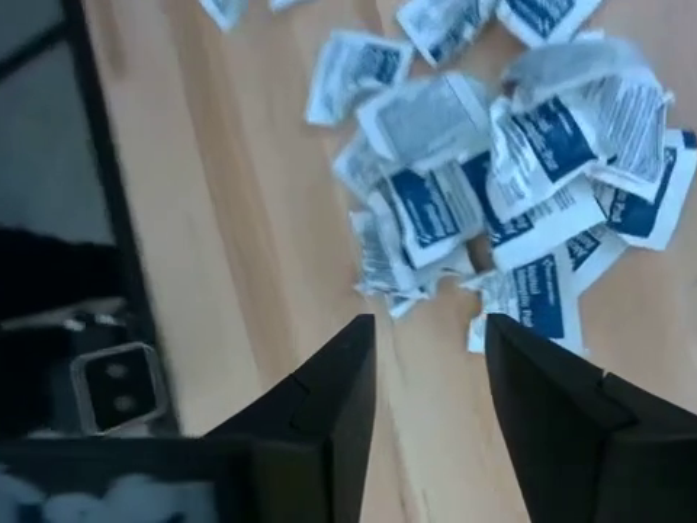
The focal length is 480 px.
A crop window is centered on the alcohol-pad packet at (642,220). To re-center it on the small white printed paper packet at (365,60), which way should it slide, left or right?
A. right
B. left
B
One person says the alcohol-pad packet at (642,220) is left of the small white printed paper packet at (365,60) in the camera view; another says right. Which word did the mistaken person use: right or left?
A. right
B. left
B
